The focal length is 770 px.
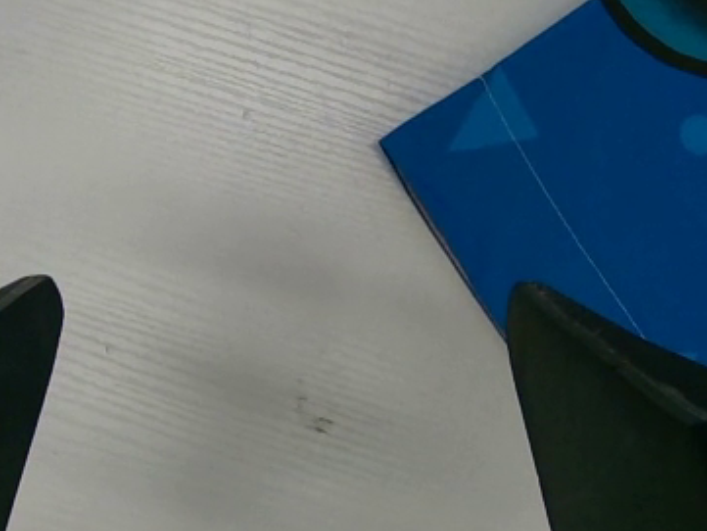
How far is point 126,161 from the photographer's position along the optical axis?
10.78 inches

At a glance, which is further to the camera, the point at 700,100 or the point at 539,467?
the point at 700,100

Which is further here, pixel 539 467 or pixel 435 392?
pixel 435 392

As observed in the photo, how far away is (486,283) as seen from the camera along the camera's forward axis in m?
0.29

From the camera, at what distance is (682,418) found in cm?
8.5

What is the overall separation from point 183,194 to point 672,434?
0.22 m

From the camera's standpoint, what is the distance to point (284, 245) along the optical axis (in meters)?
0.28

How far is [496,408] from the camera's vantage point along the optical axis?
11.74 inches

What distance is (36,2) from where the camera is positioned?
0.867ft

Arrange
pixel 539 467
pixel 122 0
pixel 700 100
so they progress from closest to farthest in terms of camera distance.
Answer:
1. pixel 539 467
2. pixel 122 0
3. pixel 700 100

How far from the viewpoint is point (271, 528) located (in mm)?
295

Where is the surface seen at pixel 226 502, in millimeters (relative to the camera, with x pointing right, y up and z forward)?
(-48, -89, 292)

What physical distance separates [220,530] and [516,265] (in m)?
0.15

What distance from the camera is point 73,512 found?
0.942 feet

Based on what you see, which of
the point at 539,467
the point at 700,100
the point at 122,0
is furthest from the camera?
the point at 700,100

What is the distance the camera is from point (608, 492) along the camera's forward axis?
0.344 ft

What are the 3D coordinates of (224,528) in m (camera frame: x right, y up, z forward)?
(-0.049, -0.098, 0.293)

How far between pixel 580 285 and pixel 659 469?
211mm

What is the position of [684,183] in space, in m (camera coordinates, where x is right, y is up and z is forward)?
(0.125, 0.031, 0.293)

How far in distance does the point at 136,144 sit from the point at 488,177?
0.13m

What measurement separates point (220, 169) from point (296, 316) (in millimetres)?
61

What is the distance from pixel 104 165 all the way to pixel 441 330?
0.14 metres
